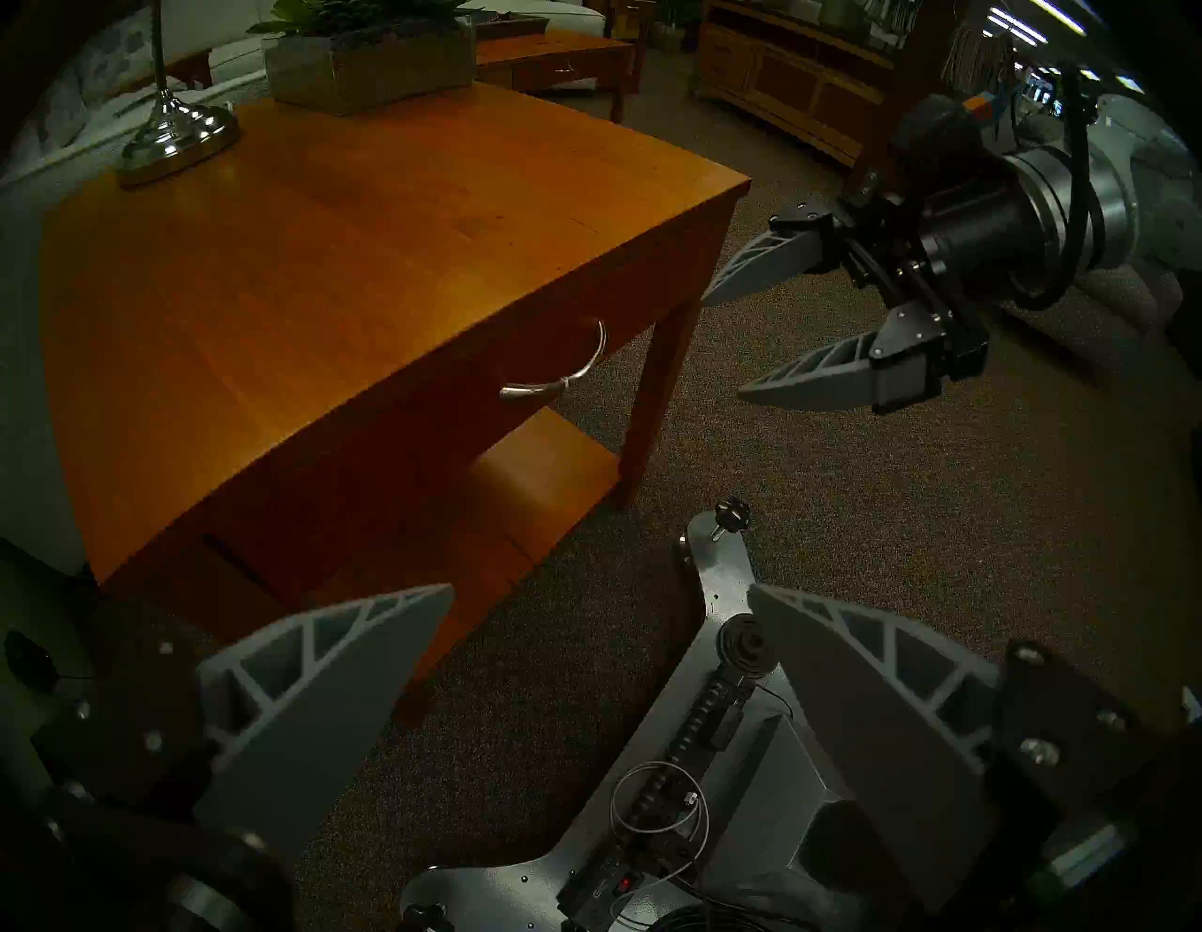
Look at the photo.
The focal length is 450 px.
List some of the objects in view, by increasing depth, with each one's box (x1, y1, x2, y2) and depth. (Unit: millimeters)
- wooden side table: [41, 82, 749, 676]; 208 mm
- wooden side table: [476, 30, 634, 124]; 1339 mm
- wooden cabinet: [693, 0, 893, 165]; 2018 mm

